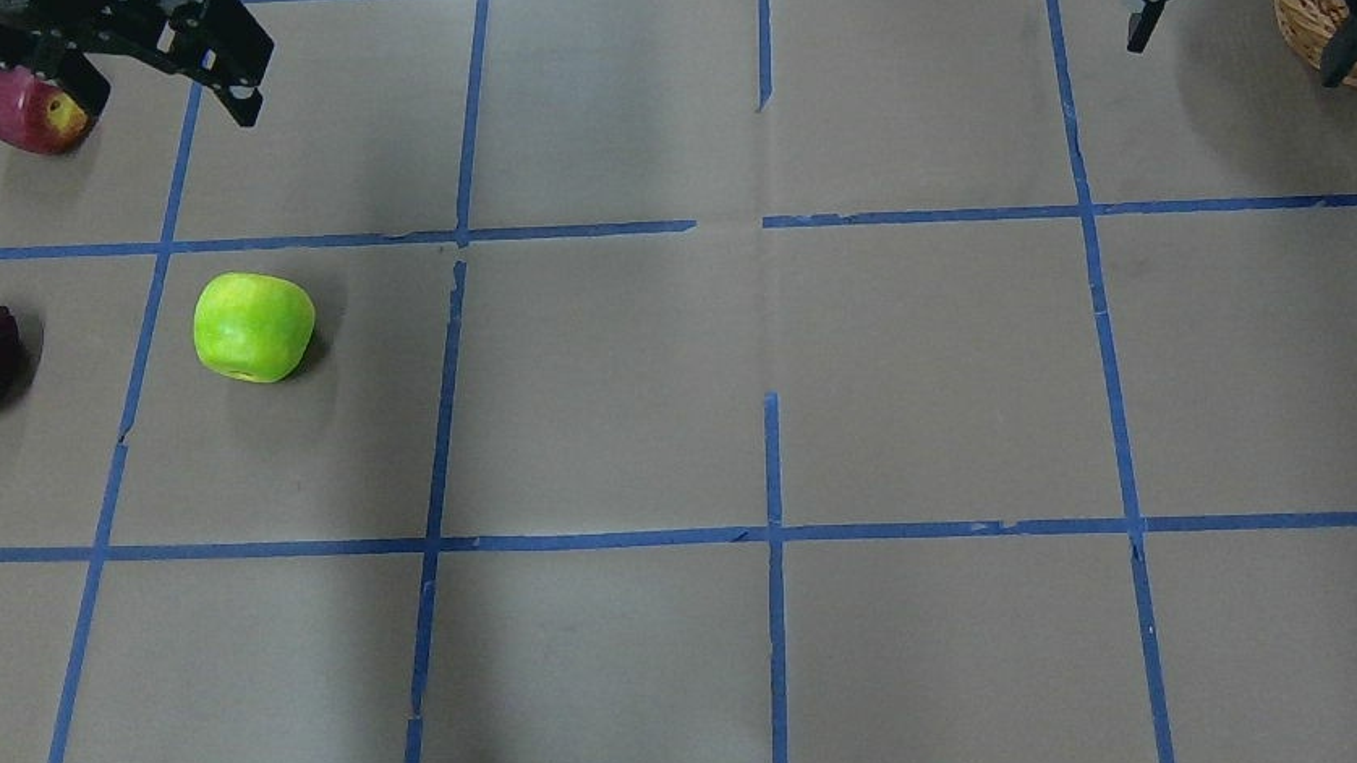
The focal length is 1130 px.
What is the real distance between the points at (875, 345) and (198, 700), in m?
0.525
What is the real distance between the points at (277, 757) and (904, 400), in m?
0.484
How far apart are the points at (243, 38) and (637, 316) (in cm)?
36.0
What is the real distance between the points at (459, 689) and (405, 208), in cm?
36.8
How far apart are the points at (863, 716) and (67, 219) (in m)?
0.729
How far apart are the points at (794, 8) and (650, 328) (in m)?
0.305
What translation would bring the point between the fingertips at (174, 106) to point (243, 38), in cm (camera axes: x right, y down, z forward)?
6.4, -2.9, -5.4
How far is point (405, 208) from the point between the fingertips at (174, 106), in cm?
26.9
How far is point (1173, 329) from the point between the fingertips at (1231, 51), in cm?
33.2
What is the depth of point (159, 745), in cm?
74.8
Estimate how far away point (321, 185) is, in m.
0.921
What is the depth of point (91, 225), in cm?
91.2
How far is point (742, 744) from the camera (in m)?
0.726
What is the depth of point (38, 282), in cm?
90.1
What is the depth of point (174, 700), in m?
0.766
